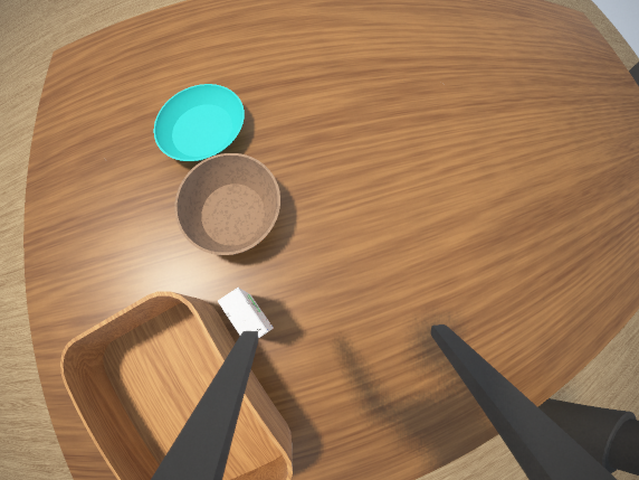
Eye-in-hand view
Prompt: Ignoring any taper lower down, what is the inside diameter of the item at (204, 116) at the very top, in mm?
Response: ~86 mm

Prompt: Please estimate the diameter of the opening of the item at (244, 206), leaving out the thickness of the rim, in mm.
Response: ~80 mm

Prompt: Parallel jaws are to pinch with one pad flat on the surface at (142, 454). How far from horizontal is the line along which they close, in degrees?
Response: ~0°

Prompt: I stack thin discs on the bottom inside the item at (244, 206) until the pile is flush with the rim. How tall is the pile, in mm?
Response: ~31 mm

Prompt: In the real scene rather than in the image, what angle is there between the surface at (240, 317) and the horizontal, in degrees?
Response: ~0°

